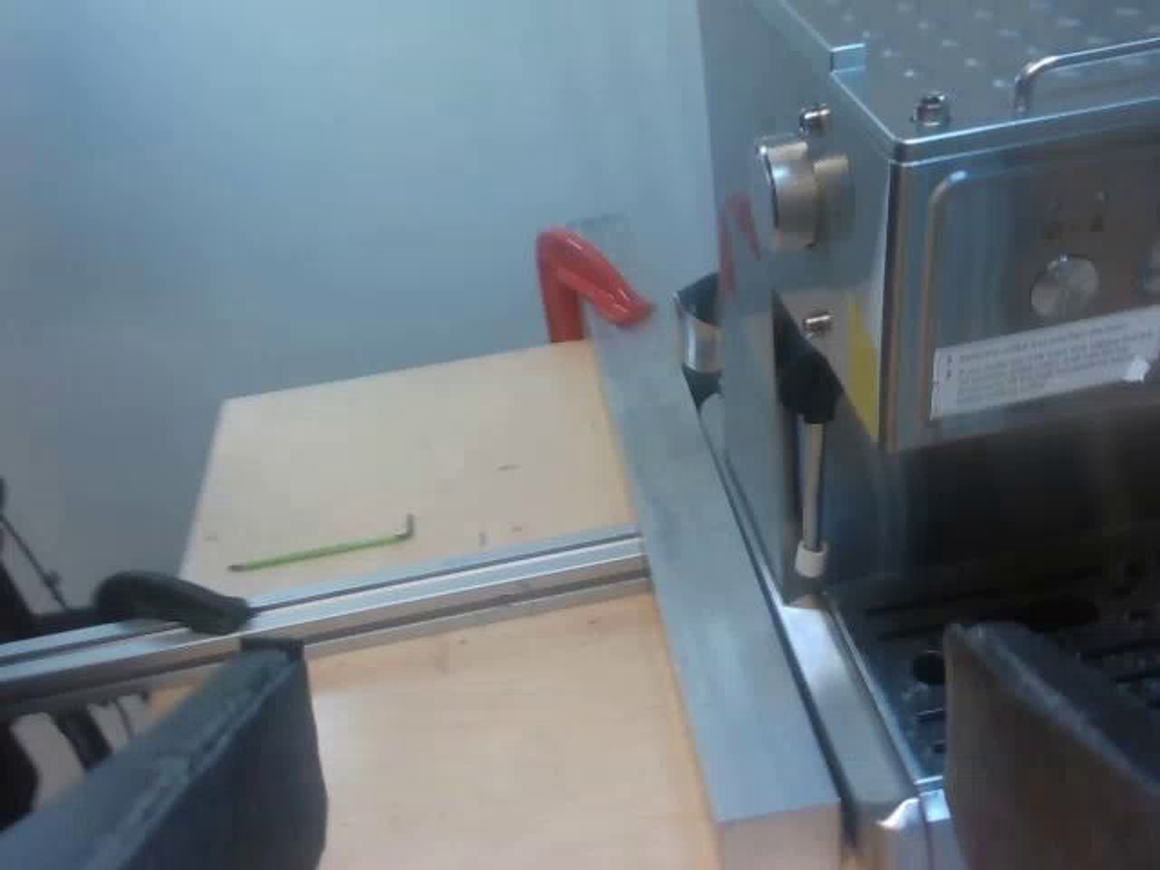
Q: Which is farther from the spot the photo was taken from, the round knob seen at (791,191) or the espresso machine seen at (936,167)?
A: The round knob.
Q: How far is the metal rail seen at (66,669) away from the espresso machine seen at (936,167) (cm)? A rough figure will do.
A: About 51 centimetres.
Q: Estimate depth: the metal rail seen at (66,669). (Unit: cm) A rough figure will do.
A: About 58 centimetres.
